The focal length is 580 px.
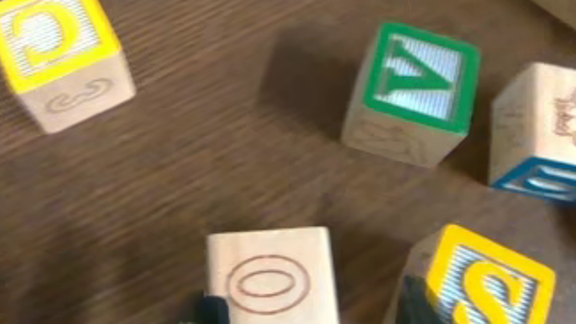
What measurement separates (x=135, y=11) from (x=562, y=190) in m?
0.15

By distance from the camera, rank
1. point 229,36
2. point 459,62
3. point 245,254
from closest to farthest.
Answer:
point 245,254 < point 459,62 < point 229,36

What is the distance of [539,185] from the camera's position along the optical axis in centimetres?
17.6

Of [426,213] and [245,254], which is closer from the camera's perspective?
[245,254]

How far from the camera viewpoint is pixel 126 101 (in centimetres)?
18.6

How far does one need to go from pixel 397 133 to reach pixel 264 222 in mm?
48

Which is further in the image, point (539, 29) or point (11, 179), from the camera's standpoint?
point (539, 29)

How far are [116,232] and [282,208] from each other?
5.0cm

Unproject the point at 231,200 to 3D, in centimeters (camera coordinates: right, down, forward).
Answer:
(-1.7, 1.2, 17.8)

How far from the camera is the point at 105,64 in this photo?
161mm

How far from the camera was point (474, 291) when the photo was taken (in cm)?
14.4

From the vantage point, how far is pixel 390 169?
18.5 cm

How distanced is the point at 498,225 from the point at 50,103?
0.14m

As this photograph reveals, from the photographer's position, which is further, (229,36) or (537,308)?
(229,36)

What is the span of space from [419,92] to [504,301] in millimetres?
59

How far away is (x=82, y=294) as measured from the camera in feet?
0.55

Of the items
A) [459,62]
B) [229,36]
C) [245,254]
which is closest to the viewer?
[245,254]

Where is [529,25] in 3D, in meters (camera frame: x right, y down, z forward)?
(0.089, -0.050, 0.208)

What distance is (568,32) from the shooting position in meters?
0.21

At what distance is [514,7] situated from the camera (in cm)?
21.0

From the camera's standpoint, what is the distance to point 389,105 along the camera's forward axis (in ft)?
0.52

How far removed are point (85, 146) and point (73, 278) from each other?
1.59 inches

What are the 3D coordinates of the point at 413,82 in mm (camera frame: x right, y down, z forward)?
(36, -23, 162)
